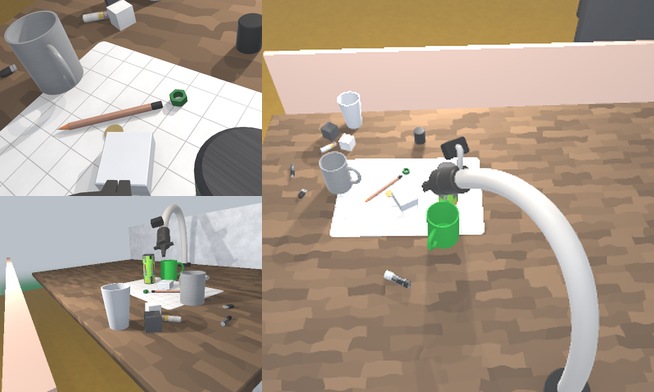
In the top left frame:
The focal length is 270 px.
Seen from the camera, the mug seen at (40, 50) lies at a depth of 0.332 meters.
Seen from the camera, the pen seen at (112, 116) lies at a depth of 0.329 meters.
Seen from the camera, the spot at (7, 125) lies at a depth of 0.370 meters.
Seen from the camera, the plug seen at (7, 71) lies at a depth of 0.441 meters.
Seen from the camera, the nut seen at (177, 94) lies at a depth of 0.333 meters.
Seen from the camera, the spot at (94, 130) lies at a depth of 0.331 meters.
